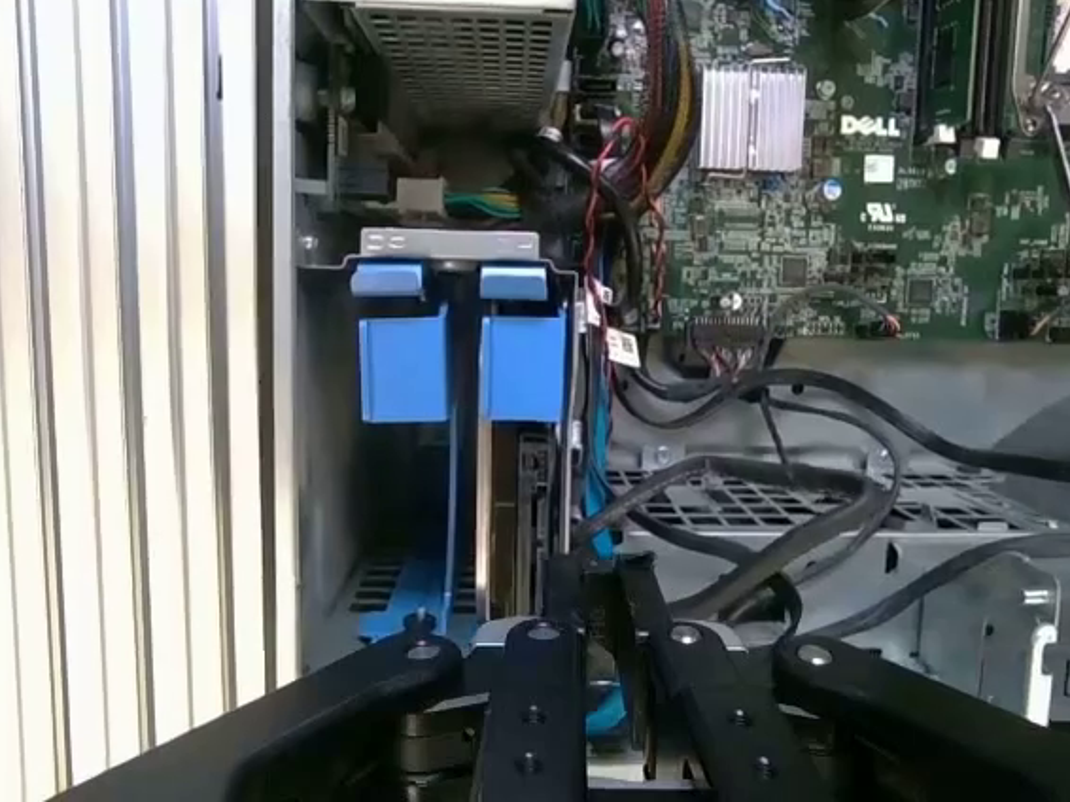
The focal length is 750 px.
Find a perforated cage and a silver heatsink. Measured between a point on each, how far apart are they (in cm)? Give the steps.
Perforated cage: at (467, 69), depth ~ 21.7 cm
Silver heatsink: at (753, 106), depth ~ 31.1 cm
Gap across the image ~ 11.3 cm
Depth gap = 31.1 - 21.7 = 9.4 cm
Distance = sqrt(gap across the image**2 + depth gap**2) = sqrt(11.3**2 + 9.4**2) = 14.7 cm
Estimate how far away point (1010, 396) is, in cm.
34.8
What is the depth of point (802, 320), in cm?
32.8
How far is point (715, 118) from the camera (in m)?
0.312
